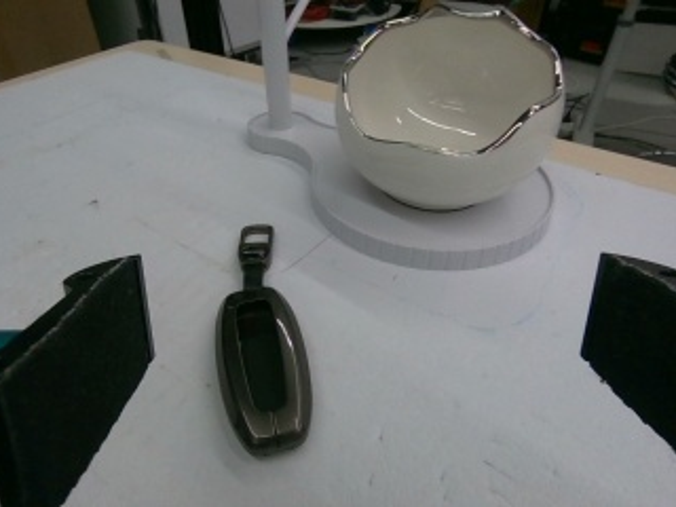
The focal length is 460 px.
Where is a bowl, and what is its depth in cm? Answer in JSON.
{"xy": [453, 96], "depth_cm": 32.3}
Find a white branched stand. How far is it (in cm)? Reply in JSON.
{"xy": [474, 237], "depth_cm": 27.2}
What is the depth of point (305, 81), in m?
0.519
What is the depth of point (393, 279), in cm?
26.8
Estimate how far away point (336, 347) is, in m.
0.232
